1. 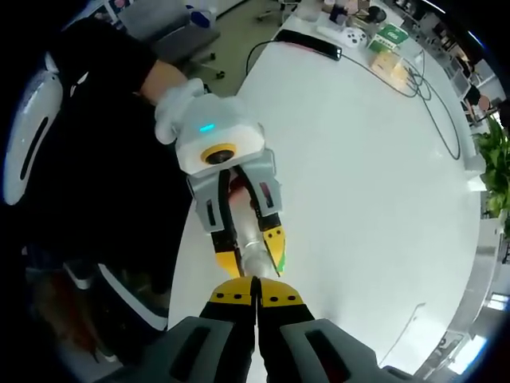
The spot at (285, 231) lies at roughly twenty-three centimetres from the camera.
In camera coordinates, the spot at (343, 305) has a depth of twenty-two centimetres.
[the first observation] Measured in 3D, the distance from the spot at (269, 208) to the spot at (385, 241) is twenty-four centimetres.
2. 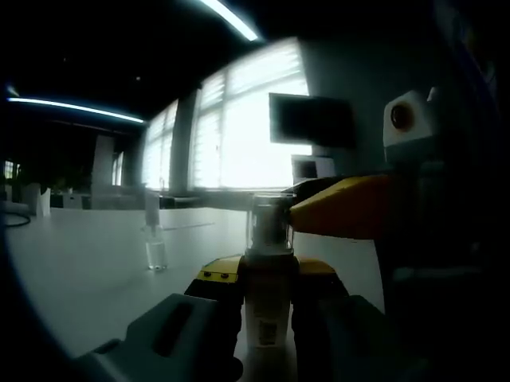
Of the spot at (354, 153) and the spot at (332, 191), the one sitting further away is the spot at (354, 153).
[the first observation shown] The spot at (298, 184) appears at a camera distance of twenty-four centimetres.
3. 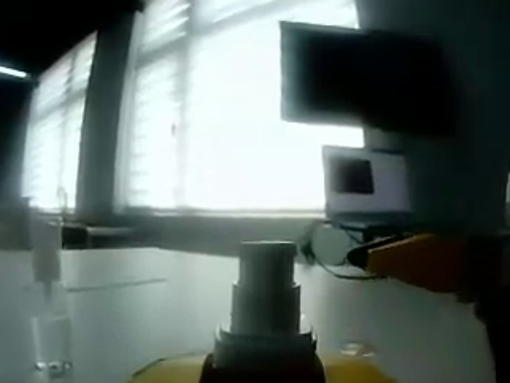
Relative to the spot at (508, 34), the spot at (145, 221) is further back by one hundred nine centimetres.
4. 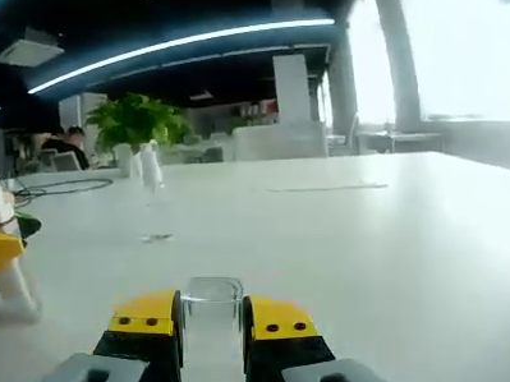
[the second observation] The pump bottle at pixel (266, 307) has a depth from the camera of eight centimetres.
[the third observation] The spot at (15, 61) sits three hundred twenty centimetres from the camera.
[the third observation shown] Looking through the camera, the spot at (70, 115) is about two hundred ninety-two centimetres away.
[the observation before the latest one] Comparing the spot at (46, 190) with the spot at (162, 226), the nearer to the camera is the spot at (162, 226).
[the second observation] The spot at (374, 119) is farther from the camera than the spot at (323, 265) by ninety-five centimetres.
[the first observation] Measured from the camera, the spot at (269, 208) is sixteen centimetres away.
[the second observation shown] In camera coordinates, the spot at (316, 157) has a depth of one hundred thirteen centimetres.
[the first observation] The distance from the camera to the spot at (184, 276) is twenty-one centimetres.
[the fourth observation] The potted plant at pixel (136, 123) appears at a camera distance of eighty-three centimetres.
